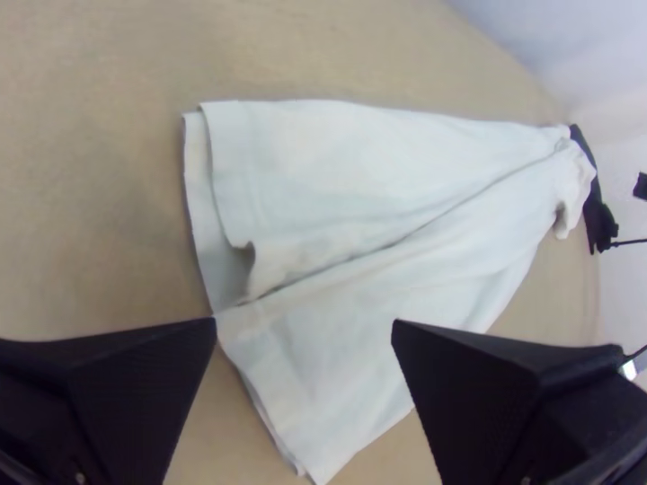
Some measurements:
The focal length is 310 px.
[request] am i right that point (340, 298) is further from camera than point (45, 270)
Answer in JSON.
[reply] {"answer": true}
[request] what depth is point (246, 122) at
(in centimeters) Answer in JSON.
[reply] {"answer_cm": 14}
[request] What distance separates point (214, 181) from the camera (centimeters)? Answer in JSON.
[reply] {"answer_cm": 14}
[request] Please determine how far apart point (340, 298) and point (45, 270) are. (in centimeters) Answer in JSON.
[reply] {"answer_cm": 15}
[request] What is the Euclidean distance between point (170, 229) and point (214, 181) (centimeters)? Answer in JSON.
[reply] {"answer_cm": 3}
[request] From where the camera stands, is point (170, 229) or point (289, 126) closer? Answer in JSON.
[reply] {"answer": "point (170, 229)"}
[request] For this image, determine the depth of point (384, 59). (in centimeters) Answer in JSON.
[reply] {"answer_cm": 22}
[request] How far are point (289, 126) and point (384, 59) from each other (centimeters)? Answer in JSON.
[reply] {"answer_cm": 13}
